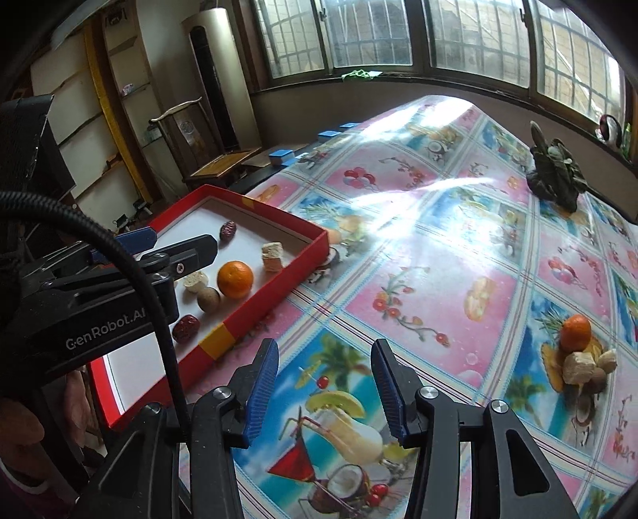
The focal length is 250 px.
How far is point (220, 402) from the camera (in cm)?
6.8
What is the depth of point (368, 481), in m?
0.114
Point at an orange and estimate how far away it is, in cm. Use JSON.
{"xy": [235, 278], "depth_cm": 19.9}
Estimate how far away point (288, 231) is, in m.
0.267
